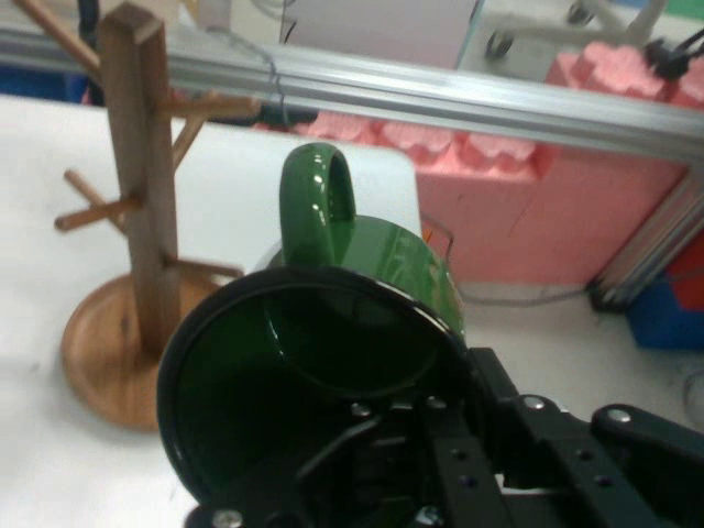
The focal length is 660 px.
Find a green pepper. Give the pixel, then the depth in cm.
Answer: There isn't a green pepper in this view.
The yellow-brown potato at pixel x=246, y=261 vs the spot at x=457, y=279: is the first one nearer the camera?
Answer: The camera can't see the yellow-brown potato from here.
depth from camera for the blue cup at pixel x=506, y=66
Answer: I don't see a blue cup.
Calculate the distance from the spot at x=70, y=420 to the spot at x=311, y=22.
Answer: Around 78.5 cm.
What's the distance to the mug tree at pixel x=144, y=188 from the camera position?
Answer: 37.1 cm or so.
